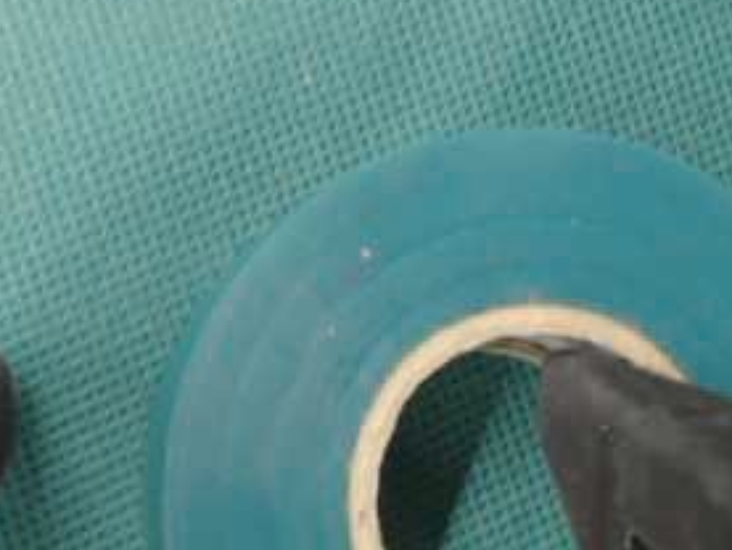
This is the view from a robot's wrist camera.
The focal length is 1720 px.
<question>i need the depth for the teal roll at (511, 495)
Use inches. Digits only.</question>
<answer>6.8</answer>
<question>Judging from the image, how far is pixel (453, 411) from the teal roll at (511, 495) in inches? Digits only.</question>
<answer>0.4</answer>
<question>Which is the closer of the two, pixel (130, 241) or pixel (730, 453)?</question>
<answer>pixel (730, 453)</answer>
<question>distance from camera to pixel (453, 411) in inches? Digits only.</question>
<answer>6.8</answer>
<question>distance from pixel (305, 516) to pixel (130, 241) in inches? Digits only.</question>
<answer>1.3</answer>
